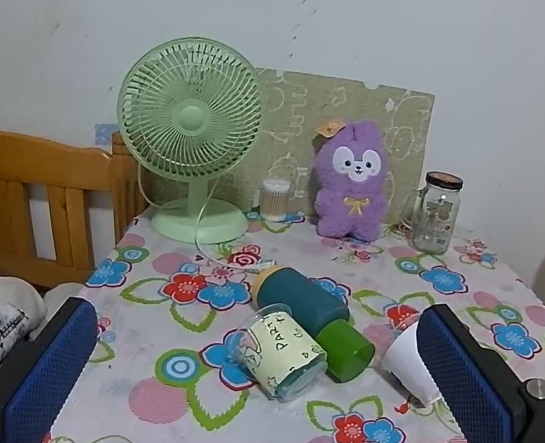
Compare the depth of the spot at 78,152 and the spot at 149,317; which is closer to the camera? spot at 149,317
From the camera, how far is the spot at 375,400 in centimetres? 35.0
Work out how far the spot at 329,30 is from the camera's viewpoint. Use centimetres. 66.1
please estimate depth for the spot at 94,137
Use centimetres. 72.8
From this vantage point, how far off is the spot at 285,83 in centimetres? 70.4
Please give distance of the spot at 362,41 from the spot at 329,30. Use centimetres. 6.7
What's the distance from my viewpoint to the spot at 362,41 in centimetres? 66.9
